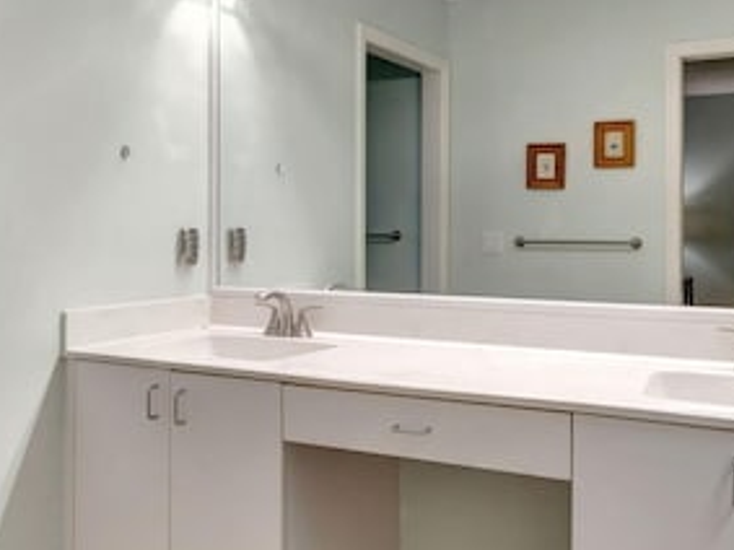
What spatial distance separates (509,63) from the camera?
2.12 m

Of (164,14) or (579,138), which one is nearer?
(579,138)

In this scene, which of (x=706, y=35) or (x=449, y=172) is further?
(x=449, y=172)

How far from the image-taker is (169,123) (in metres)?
2.51

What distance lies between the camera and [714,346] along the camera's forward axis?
71.6 inches

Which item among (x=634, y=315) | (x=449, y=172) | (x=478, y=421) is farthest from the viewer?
(x=449, y=172)

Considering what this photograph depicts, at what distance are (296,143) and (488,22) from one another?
786mm

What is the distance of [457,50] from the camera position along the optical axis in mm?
2206

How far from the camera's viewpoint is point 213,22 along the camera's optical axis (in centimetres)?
262

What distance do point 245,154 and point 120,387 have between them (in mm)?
893

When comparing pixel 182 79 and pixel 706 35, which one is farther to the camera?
pixel 182 79

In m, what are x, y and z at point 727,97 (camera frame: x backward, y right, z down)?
(-1.81, 0.93, -0.46)

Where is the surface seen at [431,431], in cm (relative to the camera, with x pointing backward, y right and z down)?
(-169, 15, 33)

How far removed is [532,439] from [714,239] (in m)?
0.74

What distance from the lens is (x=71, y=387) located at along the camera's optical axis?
226cm

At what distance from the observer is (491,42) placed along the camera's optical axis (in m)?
2.15

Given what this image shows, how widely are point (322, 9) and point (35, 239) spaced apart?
1103mm

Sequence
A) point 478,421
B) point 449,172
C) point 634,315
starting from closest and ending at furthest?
point 478,421 → point 634,315 → point 449,172

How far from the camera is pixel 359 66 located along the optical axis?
2.40 m

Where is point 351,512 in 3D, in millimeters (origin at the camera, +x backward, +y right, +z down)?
(-2151, -27, 632)

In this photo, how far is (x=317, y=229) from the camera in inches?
99.0

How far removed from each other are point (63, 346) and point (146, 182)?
21.3 inches

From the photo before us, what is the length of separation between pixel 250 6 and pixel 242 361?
1219mm
